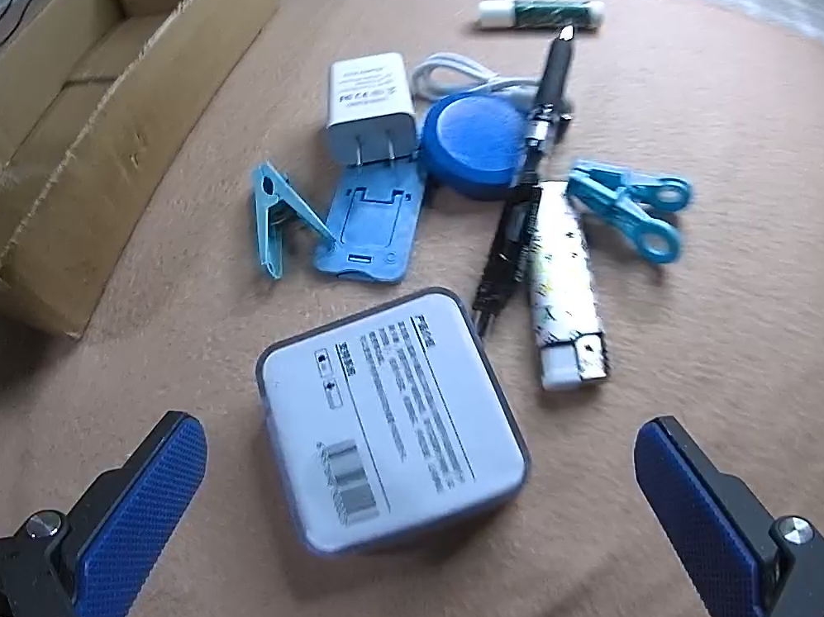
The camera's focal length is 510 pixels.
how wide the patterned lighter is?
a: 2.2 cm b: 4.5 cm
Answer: a
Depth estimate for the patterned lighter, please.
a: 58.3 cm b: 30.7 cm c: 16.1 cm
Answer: c
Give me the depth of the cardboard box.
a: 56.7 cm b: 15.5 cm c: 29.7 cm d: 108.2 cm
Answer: b
